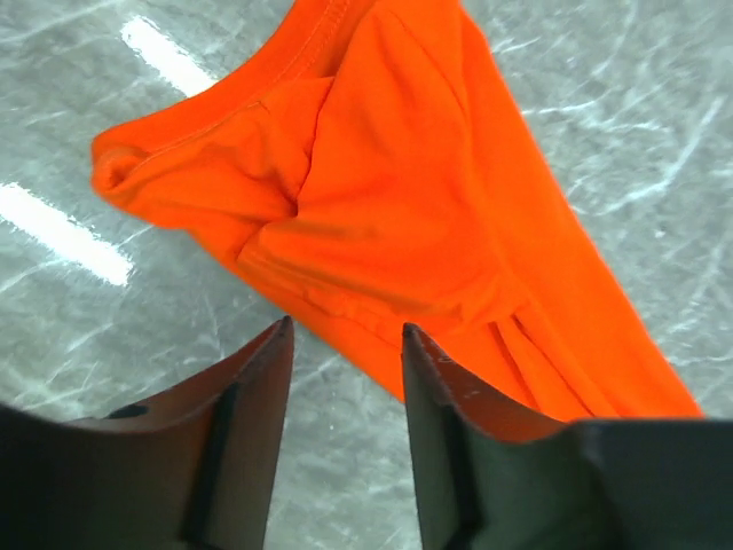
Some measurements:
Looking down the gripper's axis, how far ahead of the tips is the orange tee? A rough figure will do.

Around 14 centimeters.

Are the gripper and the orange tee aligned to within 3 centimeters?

No.

